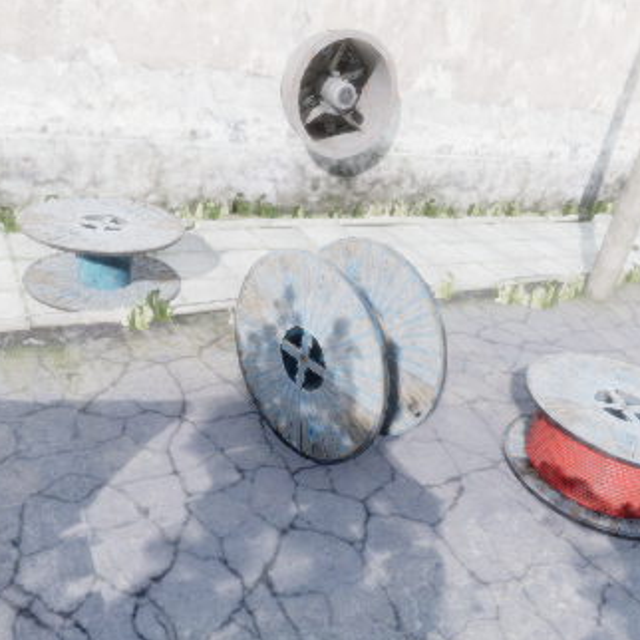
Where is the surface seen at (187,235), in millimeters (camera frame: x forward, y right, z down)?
(11192, -2271, -1439)

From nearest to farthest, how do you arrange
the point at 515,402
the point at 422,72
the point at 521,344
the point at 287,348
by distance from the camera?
the point at 287,348 → the point at 515,402 → the point at 521,344 → the point at 422,72

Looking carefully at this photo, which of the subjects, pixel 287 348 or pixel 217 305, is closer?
pixel 287 348

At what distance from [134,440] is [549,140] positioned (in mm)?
13008

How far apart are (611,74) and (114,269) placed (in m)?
12.9

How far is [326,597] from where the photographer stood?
4915 mm

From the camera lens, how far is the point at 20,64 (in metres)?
9.76

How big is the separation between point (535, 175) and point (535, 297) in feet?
20.3

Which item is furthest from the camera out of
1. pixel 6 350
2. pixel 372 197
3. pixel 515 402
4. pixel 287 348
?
pixel 372 197

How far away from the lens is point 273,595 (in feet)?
15.9

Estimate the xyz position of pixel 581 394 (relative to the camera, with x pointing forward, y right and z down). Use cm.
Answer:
(660, 277, 80)

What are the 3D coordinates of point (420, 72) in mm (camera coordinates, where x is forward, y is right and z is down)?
(12912, 2038, -4930)

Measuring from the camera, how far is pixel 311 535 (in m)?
5.46

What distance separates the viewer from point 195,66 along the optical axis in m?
10.9

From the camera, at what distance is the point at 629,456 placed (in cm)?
573

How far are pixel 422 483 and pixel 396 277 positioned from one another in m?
2.08

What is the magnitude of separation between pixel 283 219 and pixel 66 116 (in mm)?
4052

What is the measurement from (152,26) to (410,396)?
7.60 m

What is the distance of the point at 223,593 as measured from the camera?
4812 millimetres

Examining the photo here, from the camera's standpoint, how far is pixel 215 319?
8.67 meters

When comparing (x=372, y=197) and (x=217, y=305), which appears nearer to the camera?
(x=217, y=305)

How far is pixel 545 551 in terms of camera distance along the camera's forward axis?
5700 millimetres
